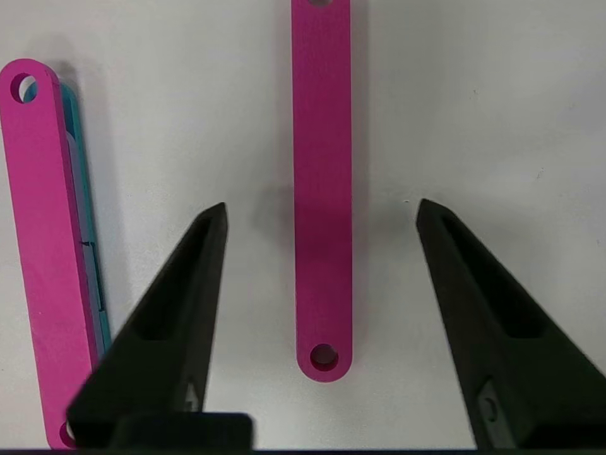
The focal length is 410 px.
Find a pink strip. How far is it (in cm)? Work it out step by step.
Pixel: (322, 89)
Edge pixels: (294, 191), (351, 190)
Size in pixels = √((351 - 294)² + (191 - 190)²) = 57 px
Physical size ≈ 1.7 cm
Depth = focal length · physical size / size in pixels = 410 · 1.7 / 57 = 12.2 cm
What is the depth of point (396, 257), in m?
0.132
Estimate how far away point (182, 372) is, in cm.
7.8
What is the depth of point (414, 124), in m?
0.130
